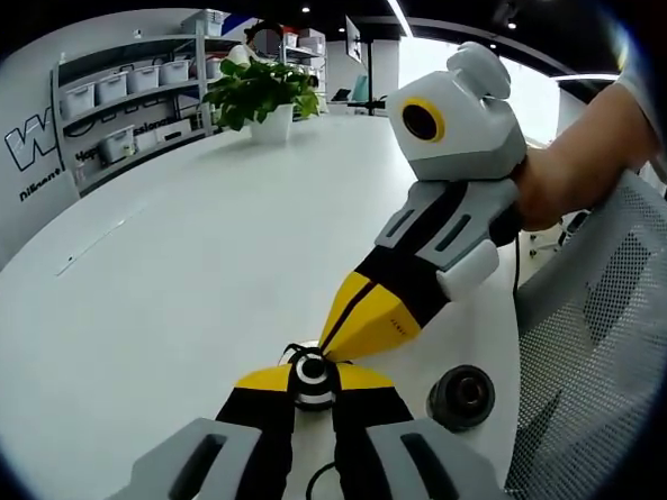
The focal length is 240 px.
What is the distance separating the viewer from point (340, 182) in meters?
0.390

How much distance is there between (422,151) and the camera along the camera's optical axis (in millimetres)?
127

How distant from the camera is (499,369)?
13.0 cm

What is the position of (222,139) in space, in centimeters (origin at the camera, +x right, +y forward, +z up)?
(-47.0, 86.1, 47.6)

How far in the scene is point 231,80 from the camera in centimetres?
53.8

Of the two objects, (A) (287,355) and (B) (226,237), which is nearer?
(A) (287,355)

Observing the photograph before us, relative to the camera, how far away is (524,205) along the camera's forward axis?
0.343 ft

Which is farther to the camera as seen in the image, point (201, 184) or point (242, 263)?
point (201, 184)

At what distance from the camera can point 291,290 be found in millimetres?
197

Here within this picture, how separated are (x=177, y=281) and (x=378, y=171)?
395 millimetres

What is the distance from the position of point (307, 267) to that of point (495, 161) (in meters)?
0.176

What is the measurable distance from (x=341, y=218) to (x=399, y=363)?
19.3cm

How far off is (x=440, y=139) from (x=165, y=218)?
381mm

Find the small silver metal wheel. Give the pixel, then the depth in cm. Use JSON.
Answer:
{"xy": [309, 385], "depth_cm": 11.6}

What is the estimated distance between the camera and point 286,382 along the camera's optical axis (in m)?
0.088

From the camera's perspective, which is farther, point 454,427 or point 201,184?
point 201,184

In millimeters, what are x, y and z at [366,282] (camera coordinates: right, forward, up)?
(17, 124, -17)

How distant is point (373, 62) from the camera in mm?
3905
